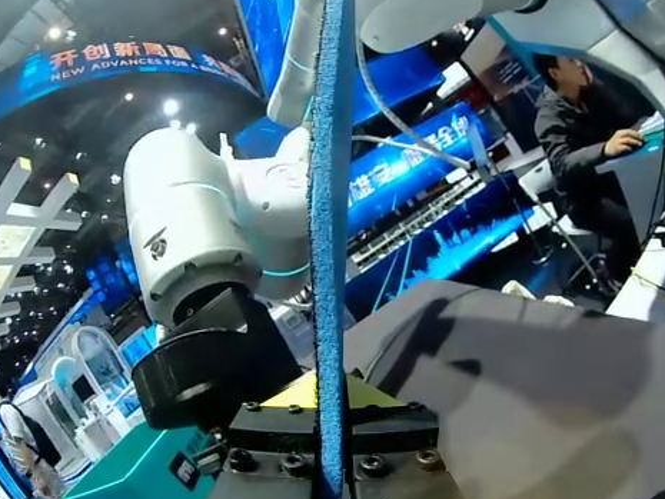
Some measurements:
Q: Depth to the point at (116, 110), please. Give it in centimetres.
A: 341.1 cm.
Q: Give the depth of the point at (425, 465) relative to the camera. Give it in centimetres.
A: 5.8 cm.
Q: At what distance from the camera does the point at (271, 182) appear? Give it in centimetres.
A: 28.0 cm.
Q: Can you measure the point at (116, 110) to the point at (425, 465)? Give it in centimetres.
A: 523.7 cm.
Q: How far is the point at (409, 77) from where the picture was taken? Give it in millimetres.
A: 2186 mm.
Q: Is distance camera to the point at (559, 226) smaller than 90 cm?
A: No.
